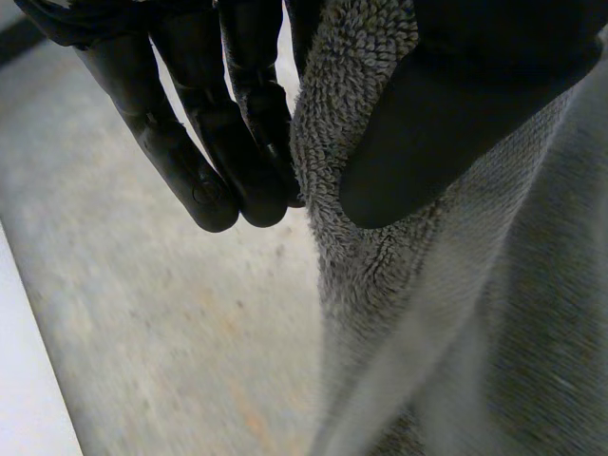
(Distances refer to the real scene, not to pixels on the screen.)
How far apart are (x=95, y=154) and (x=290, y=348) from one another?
0.57 metres

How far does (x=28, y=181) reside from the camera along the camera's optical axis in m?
0.80

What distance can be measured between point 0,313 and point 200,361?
37.5cm

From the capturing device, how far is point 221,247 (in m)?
0.62

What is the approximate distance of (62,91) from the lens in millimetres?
856

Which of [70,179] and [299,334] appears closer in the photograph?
[299,334]

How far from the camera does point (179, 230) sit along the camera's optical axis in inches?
25.86

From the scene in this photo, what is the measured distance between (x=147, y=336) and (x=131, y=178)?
0.31m

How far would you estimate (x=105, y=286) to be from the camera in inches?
26.28

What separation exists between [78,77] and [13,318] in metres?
0.55

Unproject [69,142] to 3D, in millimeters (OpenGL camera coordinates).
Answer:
(-509, 191, -800)

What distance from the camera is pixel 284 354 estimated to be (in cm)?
54.2

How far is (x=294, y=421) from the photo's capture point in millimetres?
502

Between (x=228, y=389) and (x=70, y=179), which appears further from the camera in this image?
(x=70, y=179)

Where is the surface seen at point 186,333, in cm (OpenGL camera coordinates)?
(-18.9, -16.5, -59.6)

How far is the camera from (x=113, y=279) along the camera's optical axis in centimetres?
66.7

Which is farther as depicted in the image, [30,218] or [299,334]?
[30,218]

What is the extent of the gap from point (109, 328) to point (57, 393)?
13.5cm

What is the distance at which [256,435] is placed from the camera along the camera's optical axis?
50.7cm

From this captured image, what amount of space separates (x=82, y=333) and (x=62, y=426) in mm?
145

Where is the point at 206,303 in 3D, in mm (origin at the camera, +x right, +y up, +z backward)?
(-159, -117, -602)
